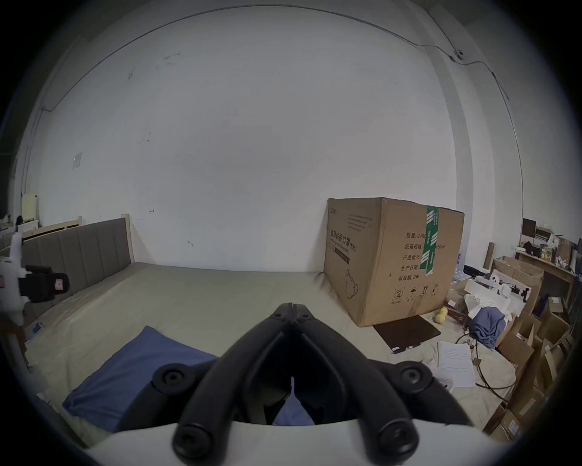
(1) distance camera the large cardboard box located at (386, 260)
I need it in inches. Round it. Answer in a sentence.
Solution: The camera is separated from the large cardboard box located at (386, 260) by 21 inches.
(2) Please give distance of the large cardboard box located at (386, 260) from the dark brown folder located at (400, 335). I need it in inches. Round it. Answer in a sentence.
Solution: Taking depth into account, the large cardboard box located at (386, 260) and the dark brown folder located at (400, 335) are 12 inches apart.
